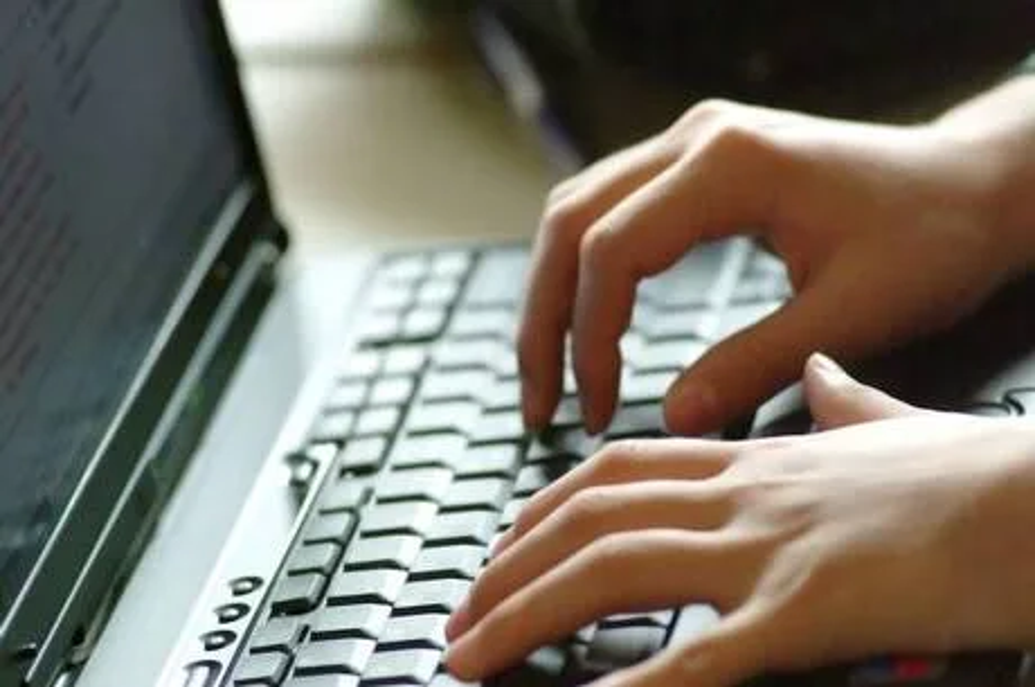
> How far is it from the surface at column 718, row 190 over to the black keyboard key near column 334, row 658 in centimetres? Don't use digits.
fifteen centimetres
> What distance separates the black keyboard key near column 334, row 658 from the camera in centimetres? Don't use digits.
seventy-nine centimetres
> Estimate the distance between the camera and the surface at column 718, row 190. Give it in centimetres. Don't use digits.
eighty-four centimetres
> Compute the depth of the surface at column 199, row 77 in camera coordinates. Give it in centimetres. Don't use digits.
ninety-four centimetres
